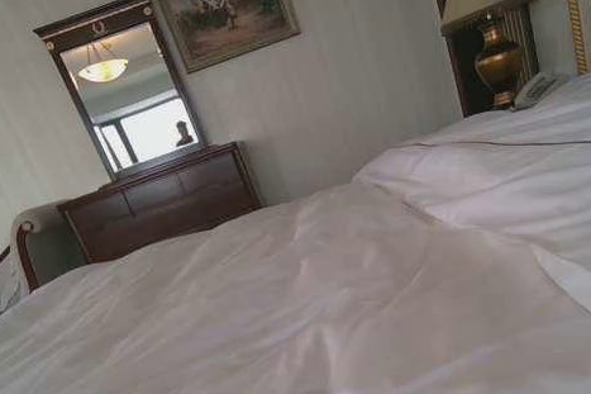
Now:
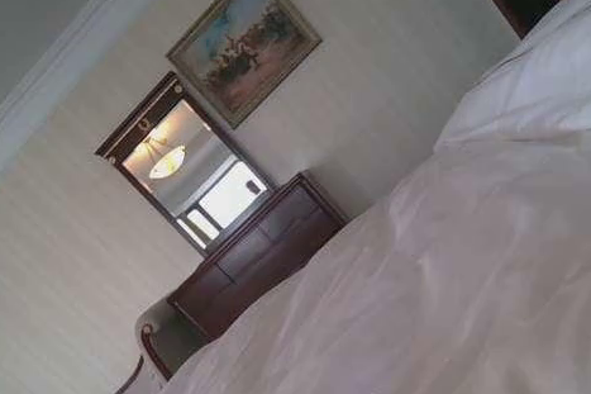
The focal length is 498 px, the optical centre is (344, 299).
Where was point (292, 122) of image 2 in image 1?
[246, 92]
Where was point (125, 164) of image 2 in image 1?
[62, 54]
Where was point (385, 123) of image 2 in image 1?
[327, 130]
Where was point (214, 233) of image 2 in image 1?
[127, 158]
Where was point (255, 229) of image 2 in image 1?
[173, 175]
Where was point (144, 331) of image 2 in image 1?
[23, 227]
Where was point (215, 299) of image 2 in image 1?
[108, 224]
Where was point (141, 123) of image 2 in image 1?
[95, 24]
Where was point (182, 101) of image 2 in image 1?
[147, 24]
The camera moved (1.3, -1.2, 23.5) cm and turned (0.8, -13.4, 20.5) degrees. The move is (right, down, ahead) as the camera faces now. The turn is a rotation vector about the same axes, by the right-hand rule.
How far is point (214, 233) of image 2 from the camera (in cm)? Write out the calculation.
Same point in image 1: (127, 158)
Lens distortion: small
With the camera's turn undone = (127, 158) rotated by (-0.8, 13.4, -20.5) degrees = (222, 234)
Parallax in x = 222 - 214 = 8 px, too small to triangulate
Depth by eye ≈ 338.6 cm
